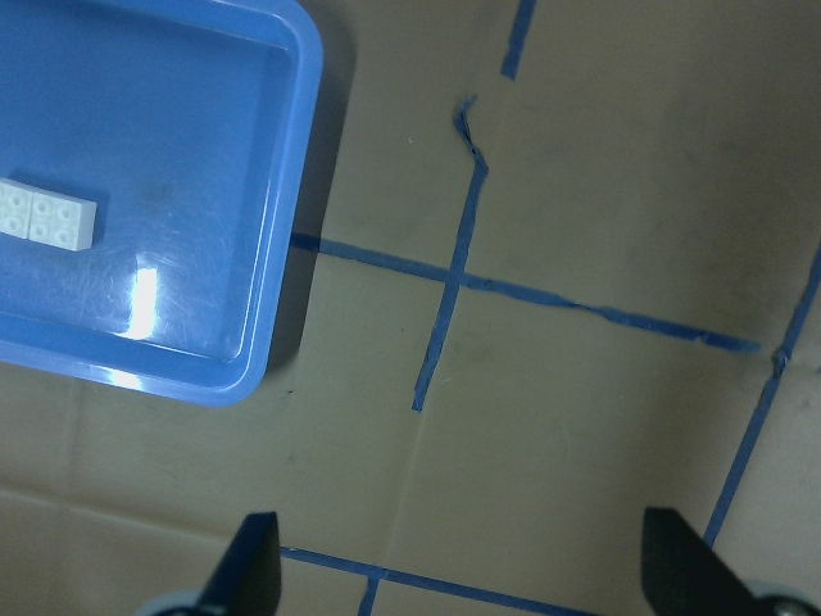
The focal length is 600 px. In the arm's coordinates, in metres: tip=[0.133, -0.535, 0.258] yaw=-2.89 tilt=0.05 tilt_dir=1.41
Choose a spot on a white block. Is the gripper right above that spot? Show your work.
White block: at (58, 221)
Going straight down, the gripper lands at: (438, 330)
Gap right in the image ≈ -0.249 m
Gap up in the image ≈ 0.081 m
Image right, in the arm's axes = (cos(yaw), sin(yaw)) = (cos(-2.89), sin(-2.89)) = (-0.969, -0.249)
Image up, in the arm's axes = (-sin(yaw), cos(yaw)) = (0.249, -0.969)
Move = gap right · image right + gap up · image up = -0.249 · (-0.969, -0.249) + 0.081 · (0.249, -0.969) = (0.261, -0.016) m
New position = tip + move = (0.133, -0.535) + (0.261, -0.016) = (0.394, -0.551) m
Length of the move = √(0.261² + (-0.016)²) = 0.261 m
Lined up (within 0.02 m)? 0.261 ≥ 0.02, so no
